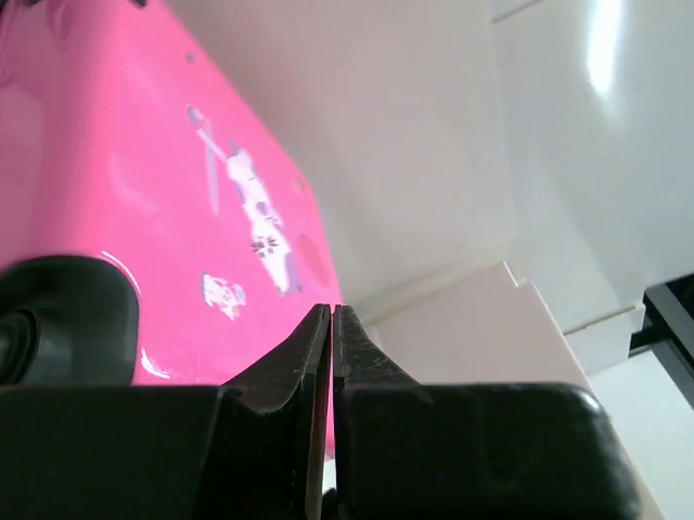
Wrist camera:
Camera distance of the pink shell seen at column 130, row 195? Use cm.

Around 23.4 centimetres.

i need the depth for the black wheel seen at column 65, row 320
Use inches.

I'd say 7.0 inches.

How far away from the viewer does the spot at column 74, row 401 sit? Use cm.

Roughly 3.3 centimetres from the viewpoint.

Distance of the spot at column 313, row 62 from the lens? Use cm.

Roughly 55.8 centimetres.

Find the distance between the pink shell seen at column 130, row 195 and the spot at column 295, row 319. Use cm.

I'd say 17.8 centimetres.

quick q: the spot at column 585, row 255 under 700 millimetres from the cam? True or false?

False

